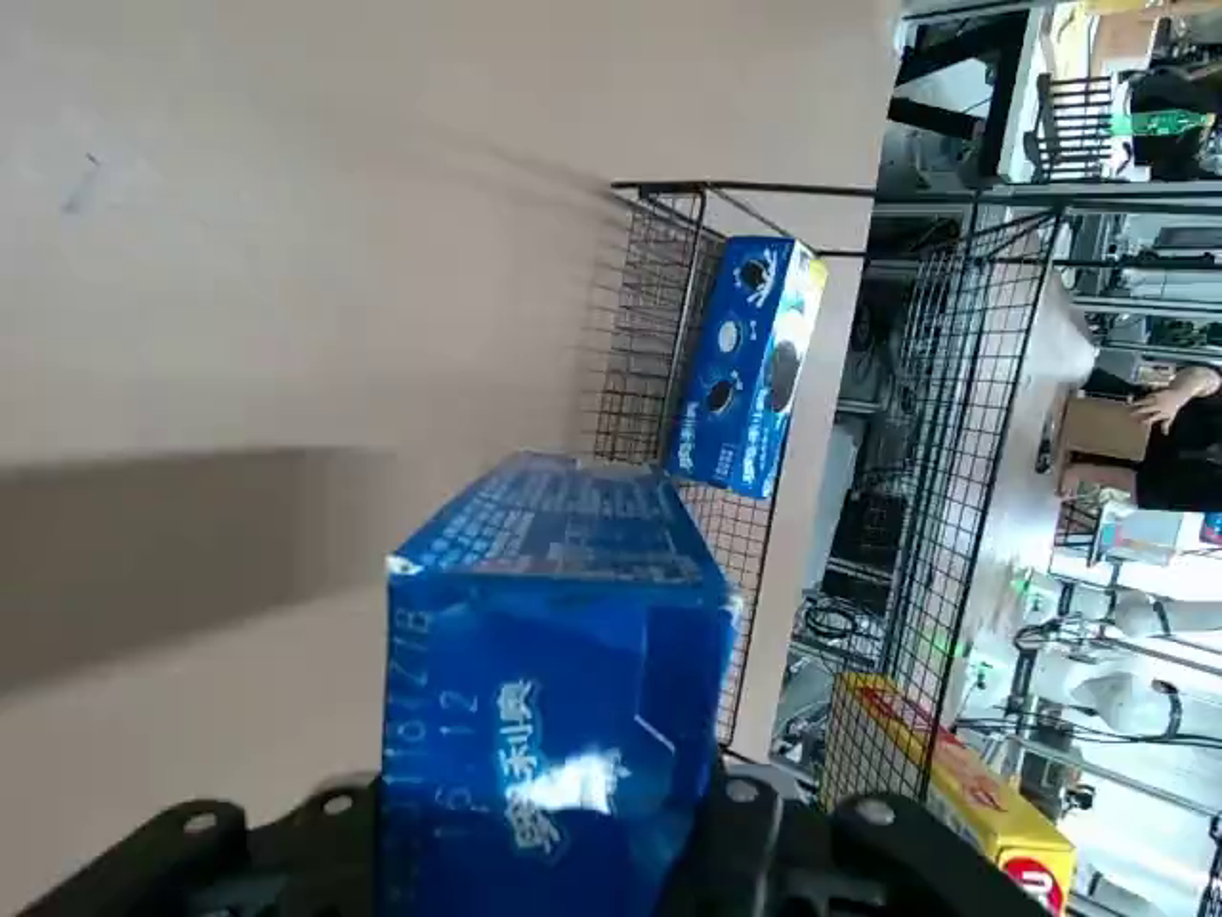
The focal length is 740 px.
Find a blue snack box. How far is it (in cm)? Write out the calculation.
Location: (558, 648)
Edges: (386, 681), (718, 692)
Size in pixels = √((718 − 386)² + (692 − 681)²) = 332 px
Physical size ≈ 4.1 cm
Depth = focal length × physical size ÷ size in pixels = 740 × 4.1 ÷ 332 = 9.1 cm
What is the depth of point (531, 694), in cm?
9.0
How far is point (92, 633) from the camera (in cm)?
25.5
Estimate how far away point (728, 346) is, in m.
0.50
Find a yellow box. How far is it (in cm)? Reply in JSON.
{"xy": [875, 726], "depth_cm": 43.9}
